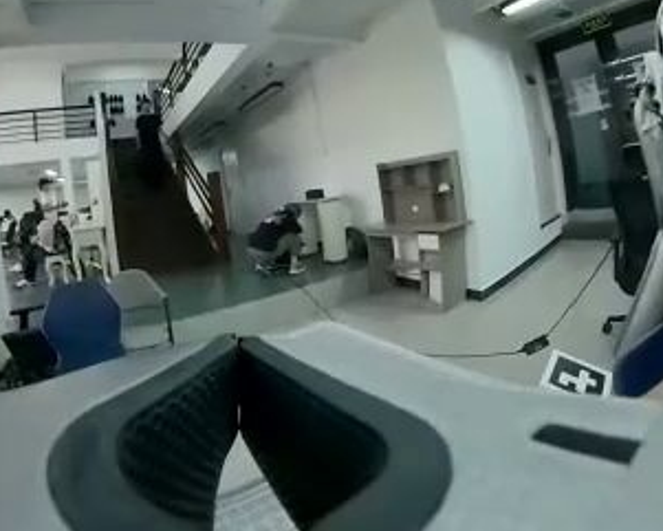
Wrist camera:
<question>Is point (x=505, y=7) nearer the camera than point (x=194, y=239), or is it the reverse?
(a) point (x=194, y=239)
(b) point (x=505, y=7)</question>
<answer>b</answer>
<question>How far is point (x=256, y=71) from me, looking through this camera?
(a) 264 cm
(b) 372 cm
(c) 523 cm
(d) 737 cm</question>
<answer>b</answer>
<question>How far away from the viewer does point (x=265, y=20) sit?
(a) 526 cm
(b) 232 cm
(c) 349 cm</question>
<answer>b</answer>
<question>Is point (x=393, y=42) nearer the camera than point (x=234, y=164), or is it the reverse?
(a) point (x=234, y=164)
(b) point (x=393, y=42)</question>
<answer>b</answer>
